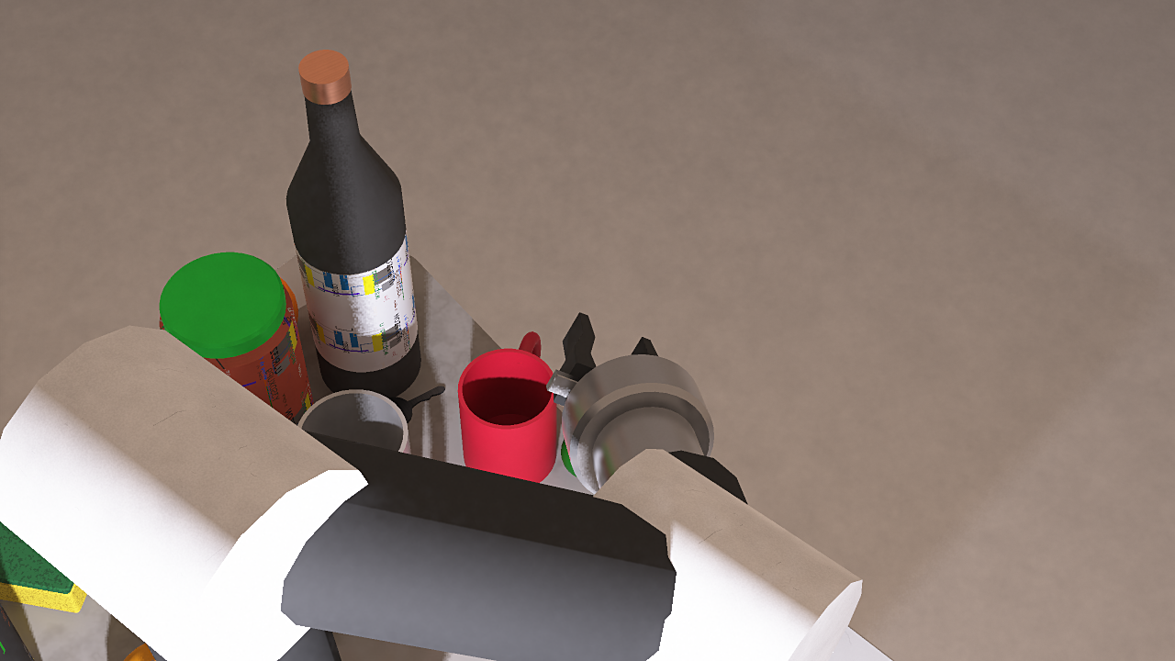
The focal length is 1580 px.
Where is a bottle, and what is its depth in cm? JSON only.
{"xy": [352, 242], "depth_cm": 102.4}
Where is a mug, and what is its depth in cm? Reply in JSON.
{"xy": [509, 401], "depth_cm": 114.6}
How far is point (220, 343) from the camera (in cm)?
101.4
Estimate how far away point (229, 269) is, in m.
1.052
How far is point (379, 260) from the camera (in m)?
1.049
